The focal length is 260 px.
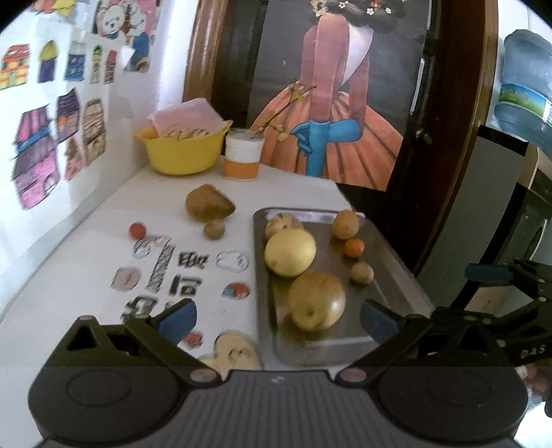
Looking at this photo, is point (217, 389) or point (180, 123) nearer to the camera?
point (217, 389)

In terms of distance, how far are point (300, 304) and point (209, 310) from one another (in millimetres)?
90

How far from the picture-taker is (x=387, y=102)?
2.587ft

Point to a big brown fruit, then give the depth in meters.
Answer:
(209, 207), 0.358 meters

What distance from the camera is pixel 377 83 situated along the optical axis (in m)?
0.747

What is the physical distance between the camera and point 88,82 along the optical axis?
236 mm

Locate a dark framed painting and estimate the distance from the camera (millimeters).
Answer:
(328,103), 788 millimeters

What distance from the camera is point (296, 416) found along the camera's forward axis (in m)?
0.043

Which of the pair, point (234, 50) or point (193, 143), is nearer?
point (193, 143)

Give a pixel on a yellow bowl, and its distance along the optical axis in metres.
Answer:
[183,152], 0.456 metres

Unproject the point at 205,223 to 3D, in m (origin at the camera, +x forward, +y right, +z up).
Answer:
(0.378, -0.110, 0.024)

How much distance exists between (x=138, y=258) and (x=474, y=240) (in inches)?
34.68

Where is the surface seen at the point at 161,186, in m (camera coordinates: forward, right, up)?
(0.464, -0.232, 0.105)

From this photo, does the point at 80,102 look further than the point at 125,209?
No

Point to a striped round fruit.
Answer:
(283,222)

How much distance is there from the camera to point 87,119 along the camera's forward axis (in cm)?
26.7

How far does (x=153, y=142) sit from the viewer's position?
1.419ft

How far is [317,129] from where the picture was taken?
0.837m

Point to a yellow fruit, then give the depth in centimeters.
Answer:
[290,252], 28.2 centimeters

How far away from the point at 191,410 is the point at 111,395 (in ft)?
0.066

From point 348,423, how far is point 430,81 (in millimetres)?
1127

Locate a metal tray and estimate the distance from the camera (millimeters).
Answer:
(397, 286), 312 millimeters

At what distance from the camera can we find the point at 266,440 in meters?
0.036
